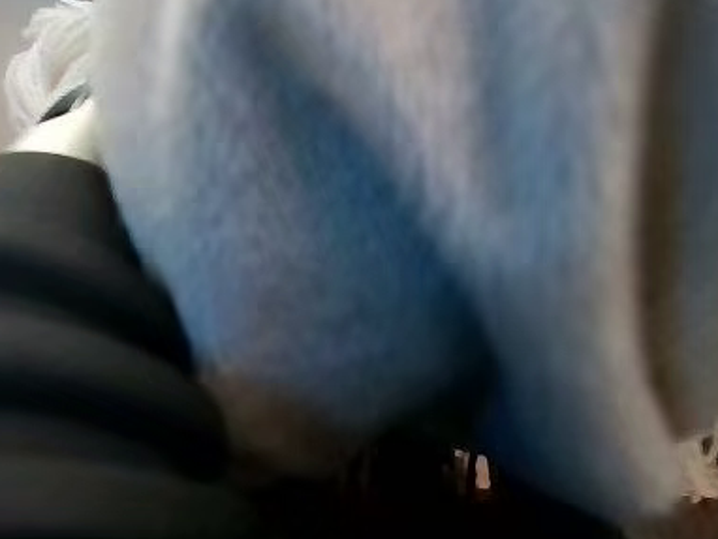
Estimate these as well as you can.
Prompt: Report the depth value at the point at [282, 338]. Give it in centimetres. No need to be exact.
Response: 6

Prompt: Range to the point at [318, 327]? Give it in centimetres. No need to be exact.
Response: 6

Prompt: what depth is the point at [311, 385] at
Give it in centimetres. No need to be exact.
Response: 7

